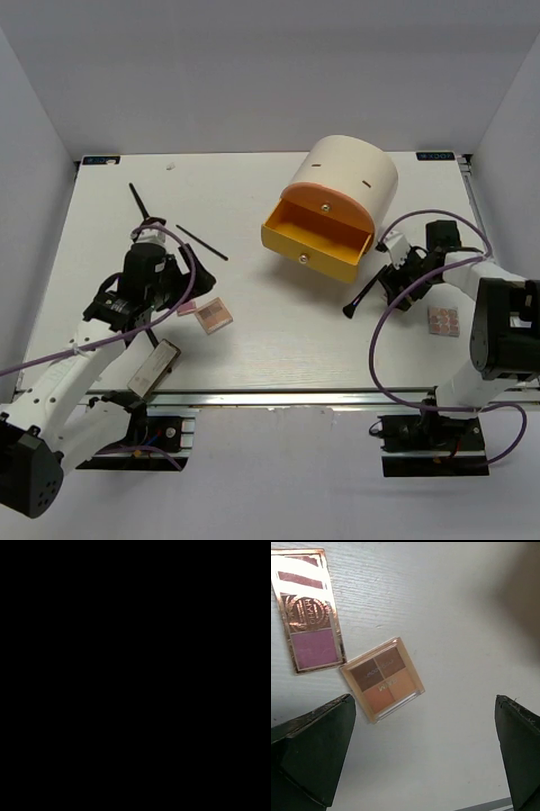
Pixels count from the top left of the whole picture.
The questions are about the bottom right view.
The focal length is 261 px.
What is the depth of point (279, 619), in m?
0.224
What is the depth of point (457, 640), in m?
0.313
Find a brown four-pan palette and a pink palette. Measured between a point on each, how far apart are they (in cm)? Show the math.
Brown four-pan palette: pixel (382, 679), depth: about 27.3 cm
Pink palette: pixel (304, 609), depth: about 23.1 cm
Gap in the image plane: about 8.8 cm
Depth gap = 27.3 - 23.1 = 4.2 cm
Distance = sqrt(gap in the image plane^2 + depth gap^2) = sqrt(8.8^2 + 4.2^2) = 9.8 cm
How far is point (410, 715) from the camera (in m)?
0.295
